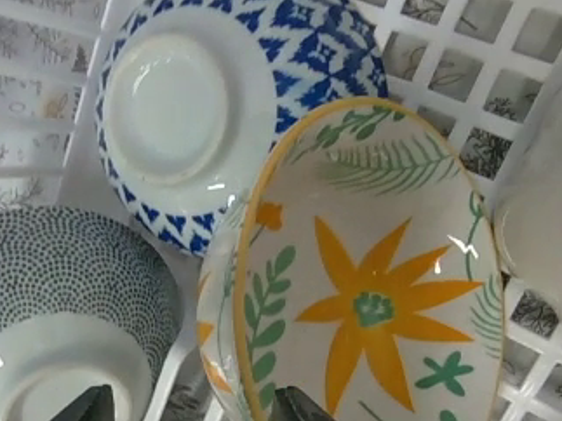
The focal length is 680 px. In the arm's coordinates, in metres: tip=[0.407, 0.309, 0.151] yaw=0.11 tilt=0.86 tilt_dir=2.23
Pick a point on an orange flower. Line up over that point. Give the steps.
Orange flower: pixel (376, 303)
Where the gripper would land: (290, 345)
Offset right in the picture ≈ 0.014 m
Offset up in the picture ≈ 0.009 m
Picture right, in the arm's axes = (cos(yaw), sin(yaw)) = (cos(0.11), sin(0.11)) = (0.994, 0.110)
Picture up, in the arm's axes = (-sin(yaw), cos(yaw)) = (-0.110, 0.994)
Move = offset right × picture right + offset up × picture up = 0.014 × (0.994, 0.110) + 0.009 × (-0.110, 0.994) = (0.013, 0.010) m
Goal = tip + move = (0.407, 0.309) + (0.013, 0.010) = (0.420, 0.319) m
Length of the move = √(0.013² + 0.010²) = 0.016 m
Already lined up (within 0.02 m)? 0.016 < 0.02, so yes
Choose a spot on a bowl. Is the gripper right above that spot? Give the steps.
Bowl: pixel (237, 47)
Where the gripper would land: (290, 345)
Offset right in the picture ≈ -0.032 m
Offset up in the picture ≈ 0.089 m
Picture right, in the arm's axes = (cos(yaw), sin(yaw)) = (cos(0.11), sin(0.11)) = (0.994, 0.110)
Picture up, in the arm's axes = (-sin(yaw), cos(yaw)) = (-0.110, 0.994)
Move = offset right × picture right + offset up × picture up = -0.032 × (0.994, 0.110) + 0.089 × (-0.110, 0.994) = (-0.042, 0.085) m
Goal = tip + move = (0.407, 0.309) + (-0.042, 0.085) = (0.365, 0.394) m
Length of the move = √((-0.042)² + 0.085²) = 0.095 m
Lined up (within 0.02 m)? 0.095 ≥ 0.02, so no
